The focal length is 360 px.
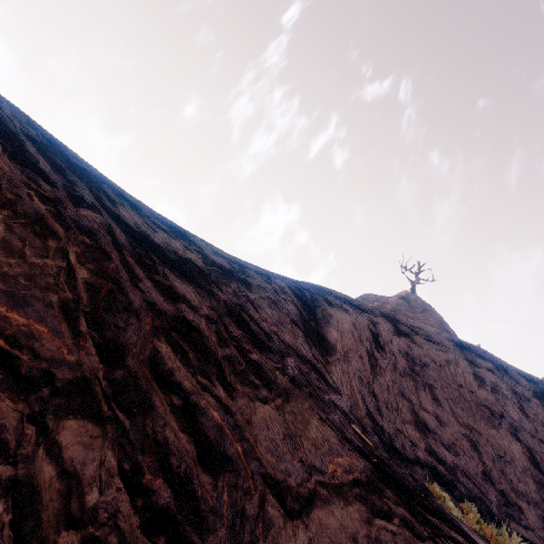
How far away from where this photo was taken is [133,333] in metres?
2.49

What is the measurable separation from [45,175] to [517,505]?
1125 centimetres

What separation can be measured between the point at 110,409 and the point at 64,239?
4.26ft

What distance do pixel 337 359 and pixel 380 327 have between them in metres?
3.37

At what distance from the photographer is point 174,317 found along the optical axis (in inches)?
123

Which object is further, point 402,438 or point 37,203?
point 402,438

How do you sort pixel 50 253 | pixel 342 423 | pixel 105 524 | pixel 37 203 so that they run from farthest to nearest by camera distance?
pixel 342 423 > pixel 37 203 > pixel 50 253 > pixel 105 524

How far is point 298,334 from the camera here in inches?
246

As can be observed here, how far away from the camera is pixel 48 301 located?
201cm

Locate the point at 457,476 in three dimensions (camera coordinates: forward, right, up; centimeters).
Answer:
(822, 392, -433)

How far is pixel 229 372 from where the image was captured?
3.26 m

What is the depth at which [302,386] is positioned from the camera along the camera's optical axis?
4461mm

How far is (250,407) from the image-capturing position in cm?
314

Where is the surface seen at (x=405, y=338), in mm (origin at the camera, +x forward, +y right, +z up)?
(11204, 3977, -1964)

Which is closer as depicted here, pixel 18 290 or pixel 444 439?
pixel 18 290

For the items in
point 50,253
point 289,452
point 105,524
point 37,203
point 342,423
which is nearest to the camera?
point 105,524

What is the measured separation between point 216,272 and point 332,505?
10.4 feet

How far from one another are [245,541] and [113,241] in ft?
7.94

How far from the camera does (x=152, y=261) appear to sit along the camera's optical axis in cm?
356

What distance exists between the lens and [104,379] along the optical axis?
6.67 feet

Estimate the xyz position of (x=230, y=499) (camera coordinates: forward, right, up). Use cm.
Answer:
(227, -26, -138)

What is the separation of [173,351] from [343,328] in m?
6.20

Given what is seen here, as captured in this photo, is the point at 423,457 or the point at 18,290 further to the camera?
the point at 423,457
